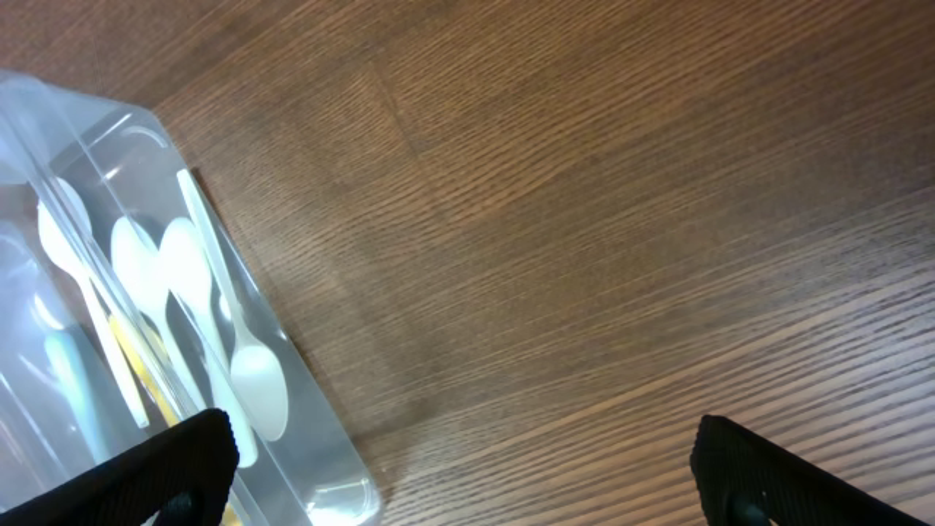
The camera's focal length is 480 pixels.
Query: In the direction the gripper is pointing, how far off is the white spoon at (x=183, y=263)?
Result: About 18.7 cm
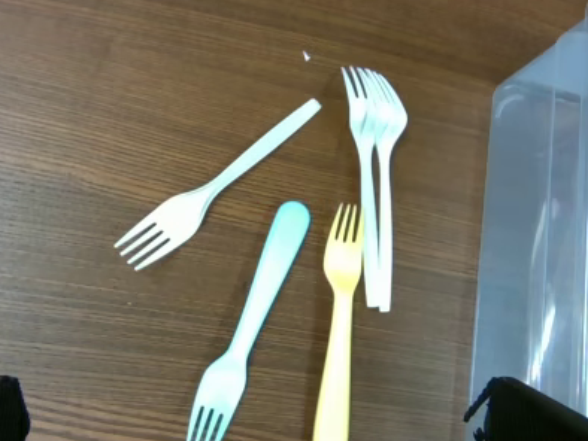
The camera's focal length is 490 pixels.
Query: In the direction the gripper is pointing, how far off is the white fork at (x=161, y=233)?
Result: About 19.2 cm
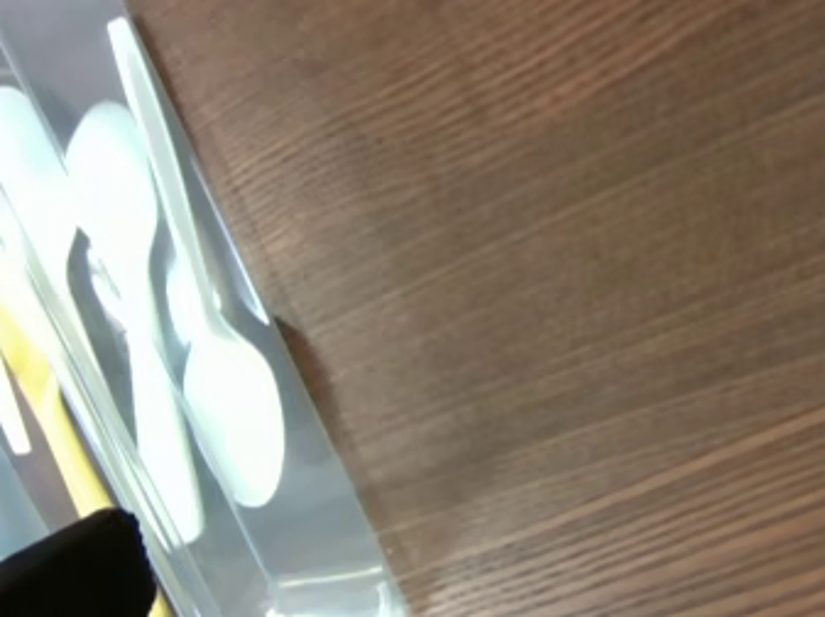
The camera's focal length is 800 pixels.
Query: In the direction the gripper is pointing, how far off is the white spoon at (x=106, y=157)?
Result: About 18.9 cm
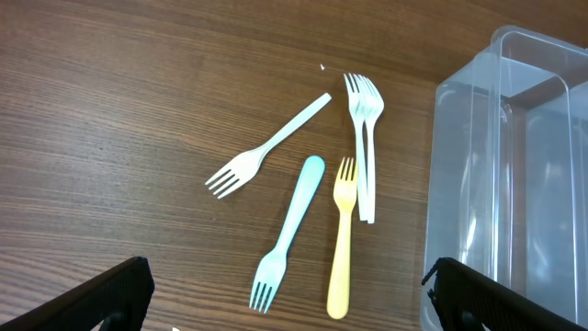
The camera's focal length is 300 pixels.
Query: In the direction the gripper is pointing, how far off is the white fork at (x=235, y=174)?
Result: About 19.0 cm
